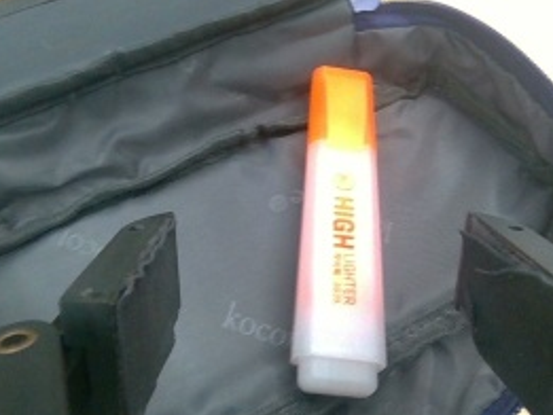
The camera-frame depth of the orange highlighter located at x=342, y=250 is 0.136 m.
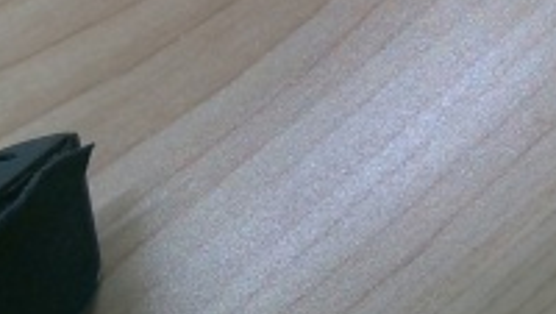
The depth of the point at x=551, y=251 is 0.094 m.
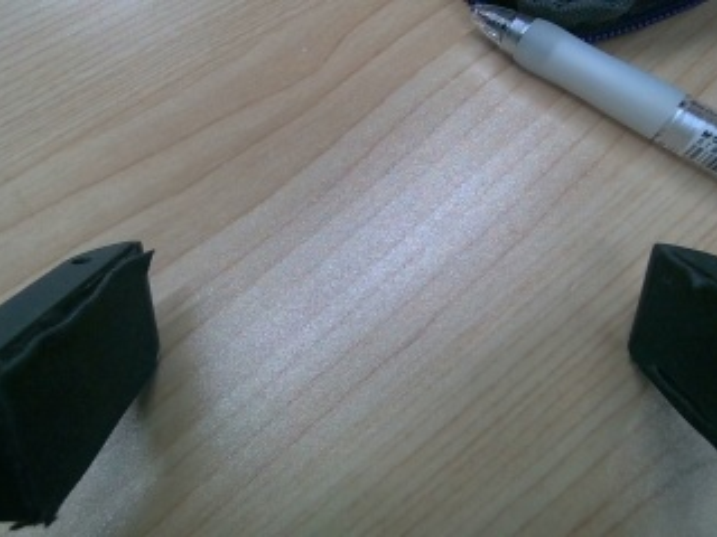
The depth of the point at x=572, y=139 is 0.117 m.
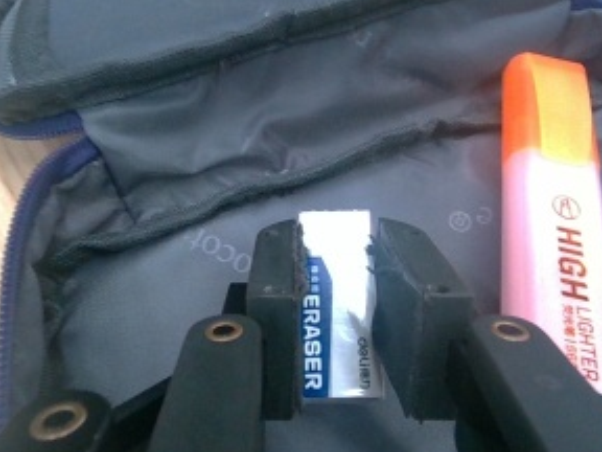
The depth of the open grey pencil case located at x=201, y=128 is 0.134 m.
